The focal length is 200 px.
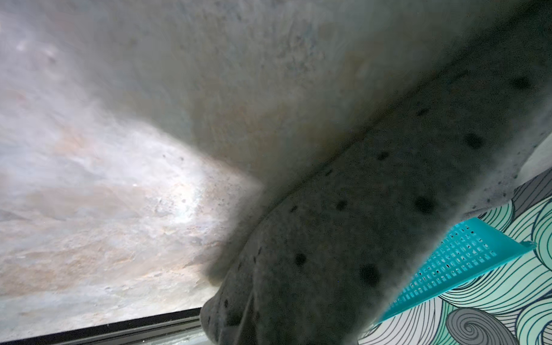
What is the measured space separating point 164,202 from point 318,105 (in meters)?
0.08

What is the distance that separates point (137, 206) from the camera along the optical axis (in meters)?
0.09

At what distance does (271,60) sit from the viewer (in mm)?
67

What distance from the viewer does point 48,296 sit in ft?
0.35

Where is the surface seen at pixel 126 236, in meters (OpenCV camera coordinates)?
(-0.073, 0.029, 0.098)

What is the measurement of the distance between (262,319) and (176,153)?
6.4 cm

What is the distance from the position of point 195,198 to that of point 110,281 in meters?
0.08

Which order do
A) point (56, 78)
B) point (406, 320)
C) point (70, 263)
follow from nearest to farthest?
point (56, 78), point (70, 263), point (406, 320)

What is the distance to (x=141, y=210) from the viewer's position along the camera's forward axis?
9.0cm

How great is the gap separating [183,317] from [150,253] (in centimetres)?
13.9

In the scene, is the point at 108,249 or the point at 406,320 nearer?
the point at 108,249

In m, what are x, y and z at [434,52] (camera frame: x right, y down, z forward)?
(0.069, -0.049, 0.090)

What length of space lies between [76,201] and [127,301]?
0.351 feet

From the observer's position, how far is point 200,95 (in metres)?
0.07

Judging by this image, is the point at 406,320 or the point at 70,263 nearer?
the point at 70,263

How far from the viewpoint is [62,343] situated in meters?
0.15

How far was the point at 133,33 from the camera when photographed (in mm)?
50

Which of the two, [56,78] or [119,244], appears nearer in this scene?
[56,78]

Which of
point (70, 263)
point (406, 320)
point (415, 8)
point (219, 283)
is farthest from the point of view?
point (406, 320)

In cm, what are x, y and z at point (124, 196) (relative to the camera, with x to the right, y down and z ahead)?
(-6.2, 0.9, 8.2)

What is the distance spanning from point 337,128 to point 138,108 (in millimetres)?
82

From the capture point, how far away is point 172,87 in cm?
6.1

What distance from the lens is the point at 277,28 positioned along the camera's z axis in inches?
2.42
